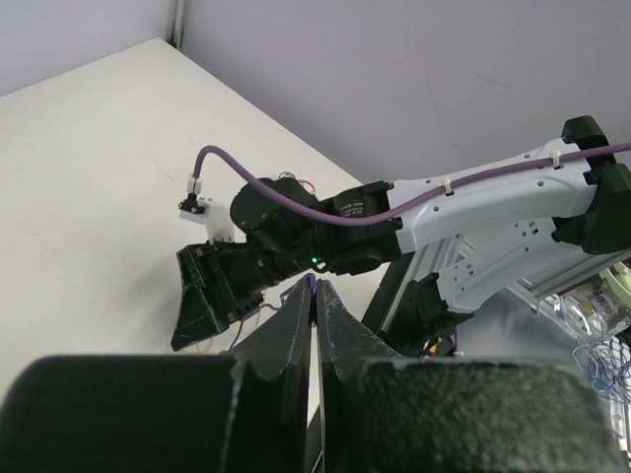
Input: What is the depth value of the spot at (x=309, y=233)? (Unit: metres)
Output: 0.378 m from the camera.
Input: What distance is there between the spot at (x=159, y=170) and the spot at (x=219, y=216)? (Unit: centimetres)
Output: Estimated: 28.5 cm.
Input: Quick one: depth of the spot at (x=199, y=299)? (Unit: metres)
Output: The depth is 0.423 m.
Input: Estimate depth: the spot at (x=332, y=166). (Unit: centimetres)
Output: Around 84.8 cm.
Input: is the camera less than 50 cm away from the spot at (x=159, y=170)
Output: no
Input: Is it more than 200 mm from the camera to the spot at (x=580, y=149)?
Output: yes
